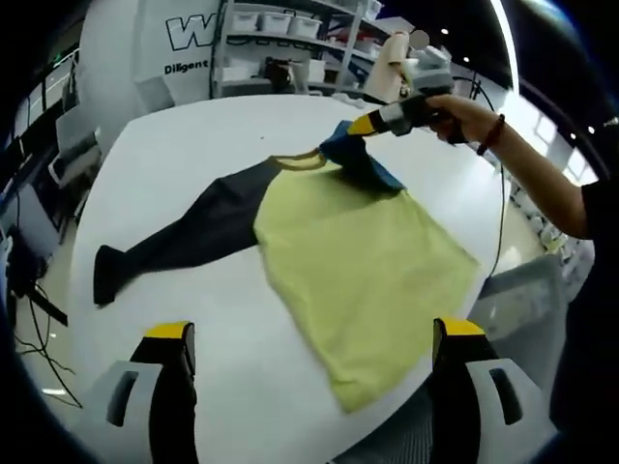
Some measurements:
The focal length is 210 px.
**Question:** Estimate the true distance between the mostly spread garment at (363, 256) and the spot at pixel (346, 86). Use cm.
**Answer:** approx. 282.9 centimeters

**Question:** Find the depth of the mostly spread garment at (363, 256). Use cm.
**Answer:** approx. 27.9 centimeters

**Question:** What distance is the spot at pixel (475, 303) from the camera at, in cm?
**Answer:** approx. 25.8 centimeters

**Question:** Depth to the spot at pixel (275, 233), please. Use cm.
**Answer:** approx. 27.5 centimeters

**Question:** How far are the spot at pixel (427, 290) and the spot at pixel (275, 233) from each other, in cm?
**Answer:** approx. 23.6 centimeters

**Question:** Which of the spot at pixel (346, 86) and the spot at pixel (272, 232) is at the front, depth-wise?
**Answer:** the spot at pixel (272, 232)

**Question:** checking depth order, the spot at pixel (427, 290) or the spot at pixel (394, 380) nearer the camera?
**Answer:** the spot at pixel (394, 380)

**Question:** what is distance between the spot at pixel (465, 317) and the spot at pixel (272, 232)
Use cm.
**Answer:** approx. 32.6 centimeters

